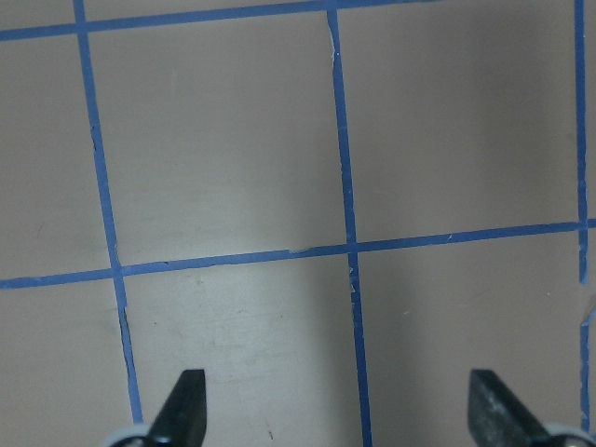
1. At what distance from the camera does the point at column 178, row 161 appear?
17.0 in
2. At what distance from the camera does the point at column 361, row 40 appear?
16.7 in
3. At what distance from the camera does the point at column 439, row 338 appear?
18.1 in
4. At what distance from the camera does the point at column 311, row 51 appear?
16.7 in
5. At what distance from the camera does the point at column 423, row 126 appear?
17.1 in
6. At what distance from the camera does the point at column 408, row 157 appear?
17.2 in
